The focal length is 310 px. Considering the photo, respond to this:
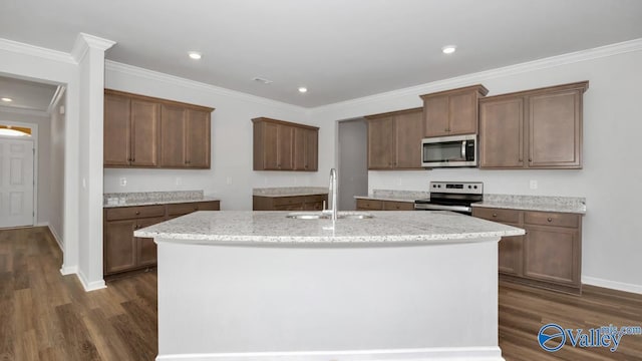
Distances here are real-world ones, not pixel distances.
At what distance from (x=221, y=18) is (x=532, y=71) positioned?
3737mm

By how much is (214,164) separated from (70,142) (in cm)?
184

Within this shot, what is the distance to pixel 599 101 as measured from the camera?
3.51m

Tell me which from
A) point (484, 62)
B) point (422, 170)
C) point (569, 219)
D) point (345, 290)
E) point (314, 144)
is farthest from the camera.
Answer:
point (314, 144)

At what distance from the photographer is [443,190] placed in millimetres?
4641

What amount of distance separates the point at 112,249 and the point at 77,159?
1.22 meters

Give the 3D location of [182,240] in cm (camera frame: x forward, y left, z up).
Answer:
(186, 83, -36)

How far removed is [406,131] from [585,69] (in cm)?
219

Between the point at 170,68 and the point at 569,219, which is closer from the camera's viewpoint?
the point at 569,219

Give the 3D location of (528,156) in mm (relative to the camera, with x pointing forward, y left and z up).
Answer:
(3699, -2453, 279)

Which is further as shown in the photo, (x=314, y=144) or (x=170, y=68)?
(x=314, y=144)

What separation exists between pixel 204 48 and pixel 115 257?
2.60 m

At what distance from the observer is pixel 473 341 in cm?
205

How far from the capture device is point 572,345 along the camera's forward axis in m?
2.27

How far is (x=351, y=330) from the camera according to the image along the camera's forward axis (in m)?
1.97

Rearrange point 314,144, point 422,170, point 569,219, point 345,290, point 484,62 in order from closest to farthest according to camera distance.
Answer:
point 345,290, point 569,219, point 484,62, point 422,170, point 314,144

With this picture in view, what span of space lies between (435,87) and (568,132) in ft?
6.05

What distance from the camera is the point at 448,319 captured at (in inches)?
79.7

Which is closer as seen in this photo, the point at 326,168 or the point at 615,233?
the point at 615,233

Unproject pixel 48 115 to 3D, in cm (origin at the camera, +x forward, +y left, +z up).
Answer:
(703, 613, 146)

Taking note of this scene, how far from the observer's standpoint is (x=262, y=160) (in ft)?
17.7

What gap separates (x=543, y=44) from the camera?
11.1 feet

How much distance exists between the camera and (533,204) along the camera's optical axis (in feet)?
12.6
